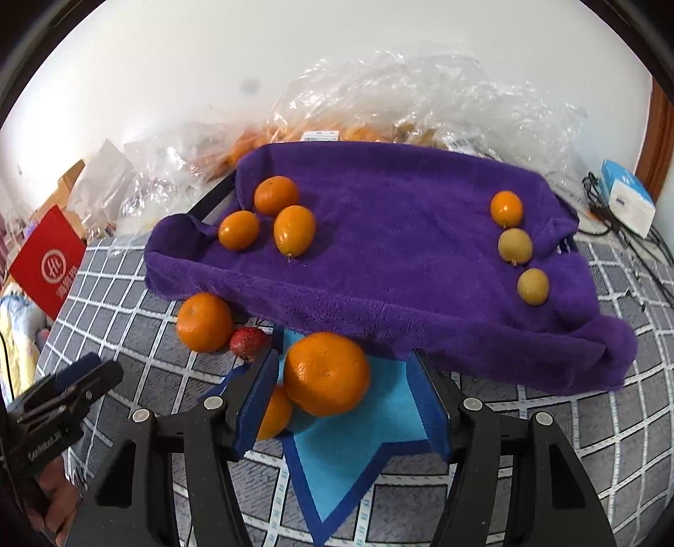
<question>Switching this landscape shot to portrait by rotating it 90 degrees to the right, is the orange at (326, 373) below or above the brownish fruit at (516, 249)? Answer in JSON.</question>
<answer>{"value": "above"}</answer>
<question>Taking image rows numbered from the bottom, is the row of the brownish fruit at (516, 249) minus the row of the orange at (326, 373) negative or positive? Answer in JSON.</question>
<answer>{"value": "positive"}</answer>
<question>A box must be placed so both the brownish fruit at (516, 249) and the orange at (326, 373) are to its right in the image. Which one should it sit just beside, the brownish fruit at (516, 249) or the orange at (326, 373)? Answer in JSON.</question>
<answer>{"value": "the orange"}</answer>
